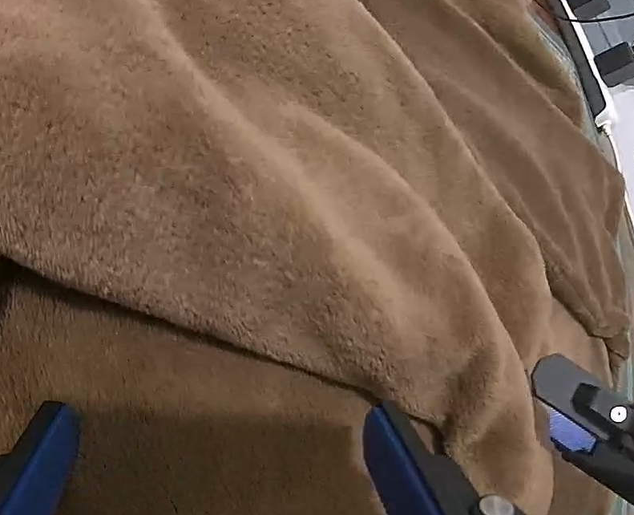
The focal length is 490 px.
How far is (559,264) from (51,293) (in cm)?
28.0

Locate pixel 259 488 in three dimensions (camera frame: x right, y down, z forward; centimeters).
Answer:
(-1.3, 6.0, 11.7)

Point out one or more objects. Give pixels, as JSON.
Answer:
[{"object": "brown fleece garment", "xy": [149, 94]}]

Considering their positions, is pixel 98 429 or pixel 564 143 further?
pixel 564 143

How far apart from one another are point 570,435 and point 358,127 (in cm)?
15.3

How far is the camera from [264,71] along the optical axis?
0.132 meters

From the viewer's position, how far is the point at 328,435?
134 millimetres

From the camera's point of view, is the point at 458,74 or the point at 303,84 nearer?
the point at 303,84

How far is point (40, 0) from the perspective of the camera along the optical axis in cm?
7.9

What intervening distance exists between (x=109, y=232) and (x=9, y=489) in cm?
5.2

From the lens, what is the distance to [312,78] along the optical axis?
0.142 meters

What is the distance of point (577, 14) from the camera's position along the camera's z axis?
0.632 meters

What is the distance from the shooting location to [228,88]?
0.401 ft

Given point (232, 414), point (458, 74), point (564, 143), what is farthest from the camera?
point (564, 143)

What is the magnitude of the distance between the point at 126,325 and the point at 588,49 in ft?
2.476

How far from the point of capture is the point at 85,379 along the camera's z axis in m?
0.096

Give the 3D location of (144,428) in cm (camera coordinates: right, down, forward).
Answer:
(-3.9, 4.0, 10.3)

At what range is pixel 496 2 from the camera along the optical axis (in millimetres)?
332
